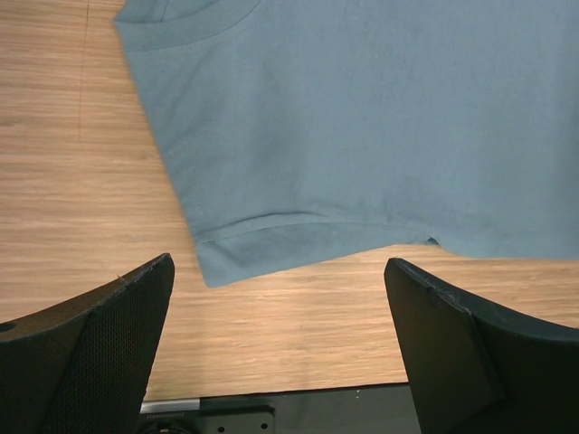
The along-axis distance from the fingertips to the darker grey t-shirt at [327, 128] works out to 173mm.
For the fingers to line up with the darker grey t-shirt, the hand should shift 36mm right.
